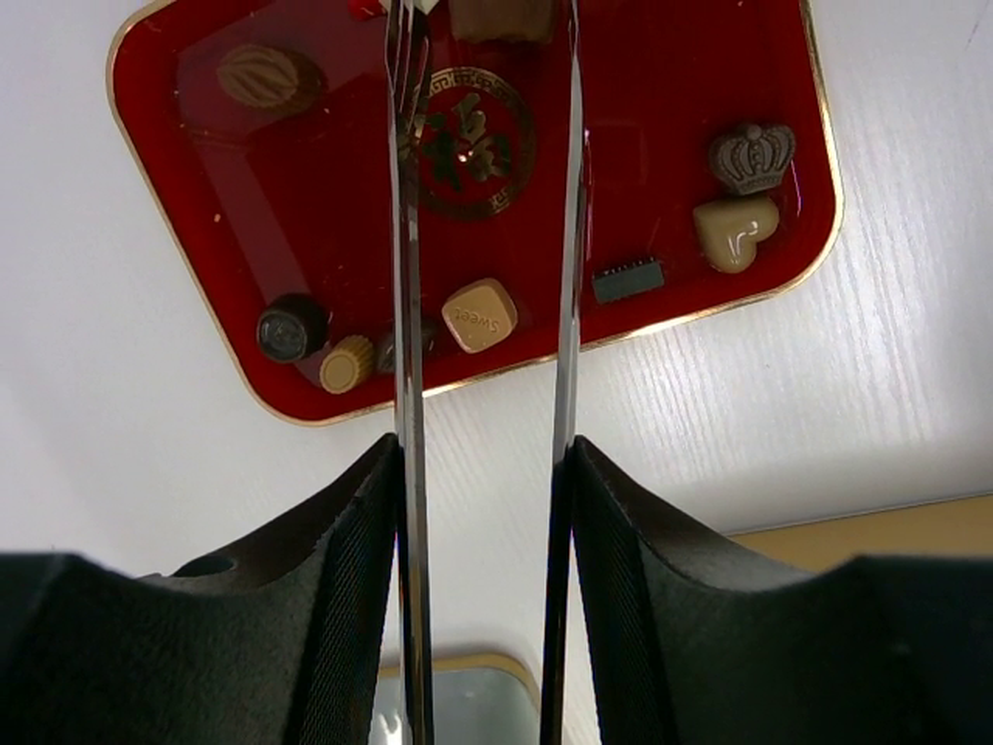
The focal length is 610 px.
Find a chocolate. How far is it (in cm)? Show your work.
Location: (480, 314)
Opposite edges: (450, 333), (509, 298)
Size in the image = sqrt((509 - 450)**2 + (333 - 298)**2) = 69 px
True size ~ 2.7 cm
Distance = focal length * true size / size in the image = 610 * 2.7 / 69 = 23.9 cm
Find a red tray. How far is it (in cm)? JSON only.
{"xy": [667, 78], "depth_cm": 21.1}
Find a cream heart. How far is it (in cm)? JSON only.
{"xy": [734, 230], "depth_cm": 21.4}
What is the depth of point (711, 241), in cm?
21.8
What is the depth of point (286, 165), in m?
0.24
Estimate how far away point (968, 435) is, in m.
0.24
